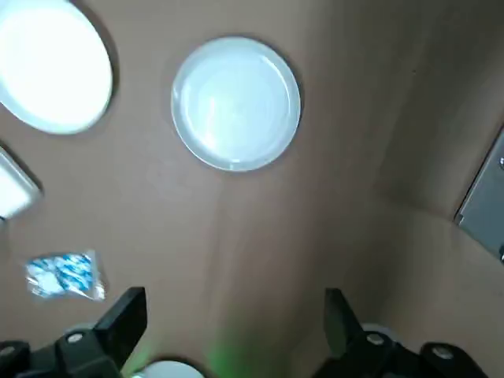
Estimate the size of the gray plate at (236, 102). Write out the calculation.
Actual size ≈ 19.0 cm
Opposite edges: (236, 37), (236, 172)
Size in pixels = 172 − 37 = 135 px
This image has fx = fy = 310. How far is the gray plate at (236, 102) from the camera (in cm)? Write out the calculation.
Depth = focal length × actual size / size in pixels = 310 × 19.0 / 135 = 43.6 cm
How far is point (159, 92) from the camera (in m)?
0.452
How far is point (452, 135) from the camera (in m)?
0.462
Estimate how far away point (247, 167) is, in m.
0.476
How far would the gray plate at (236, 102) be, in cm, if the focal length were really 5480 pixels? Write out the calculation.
Depth = focal length × actual size / size in pixels = 5480 × 19.0 / 135 = 771.3 cm
